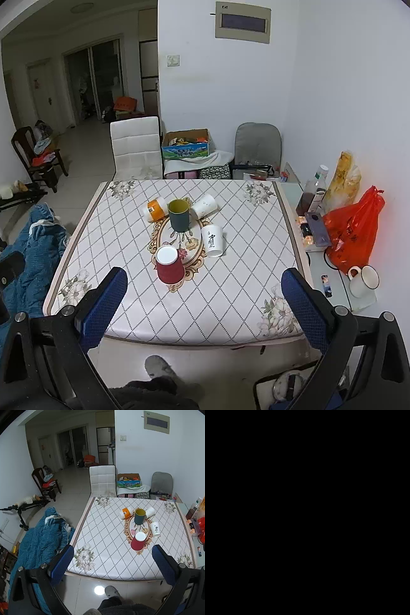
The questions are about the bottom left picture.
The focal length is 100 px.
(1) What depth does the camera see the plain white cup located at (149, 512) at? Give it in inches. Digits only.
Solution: 27.7
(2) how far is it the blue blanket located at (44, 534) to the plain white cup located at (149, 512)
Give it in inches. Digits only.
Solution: 45.2
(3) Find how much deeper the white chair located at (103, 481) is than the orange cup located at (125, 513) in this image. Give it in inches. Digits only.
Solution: 33.1
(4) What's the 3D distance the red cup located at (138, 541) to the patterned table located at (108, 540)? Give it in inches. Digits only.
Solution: 8.2
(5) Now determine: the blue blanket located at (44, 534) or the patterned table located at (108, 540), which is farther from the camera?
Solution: blue blanket
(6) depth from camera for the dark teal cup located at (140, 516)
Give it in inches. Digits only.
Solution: 24.7
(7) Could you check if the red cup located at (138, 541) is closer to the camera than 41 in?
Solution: yes
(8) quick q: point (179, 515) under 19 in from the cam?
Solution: no
